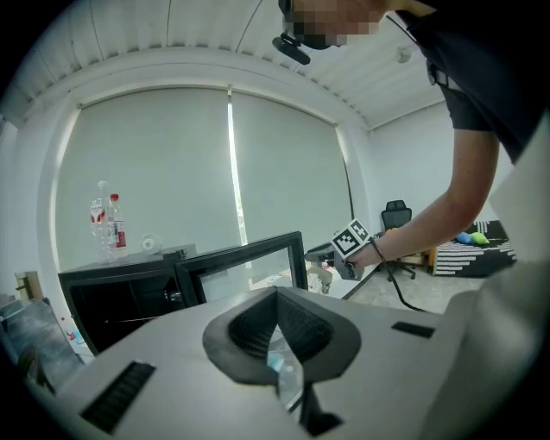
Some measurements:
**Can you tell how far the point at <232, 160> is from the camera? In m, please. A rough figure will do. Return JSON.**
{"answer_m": 1.03}

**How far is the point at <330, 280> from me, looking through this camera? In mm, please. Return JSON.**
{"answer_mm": 1168}

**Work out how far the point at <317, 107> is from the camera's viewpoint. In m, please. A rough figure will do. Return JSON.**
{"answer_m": 1.51}

